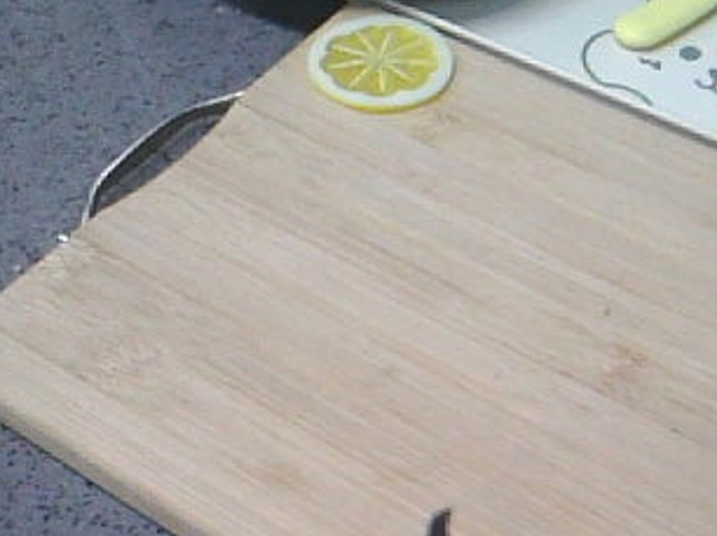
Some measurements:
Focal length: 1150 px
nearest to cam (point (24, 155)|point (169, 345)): point (169, 345)
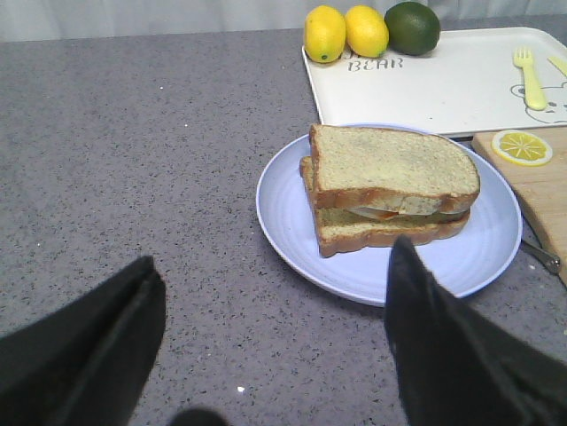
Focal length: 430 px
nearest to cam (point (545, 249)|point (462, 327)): point (462, 327)
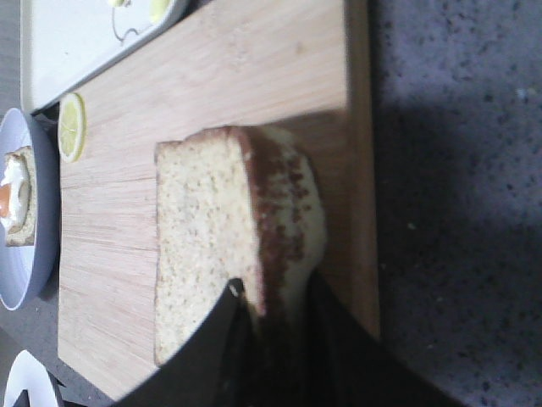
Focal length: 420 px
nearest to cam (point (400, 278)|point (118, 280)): point (400, 278)
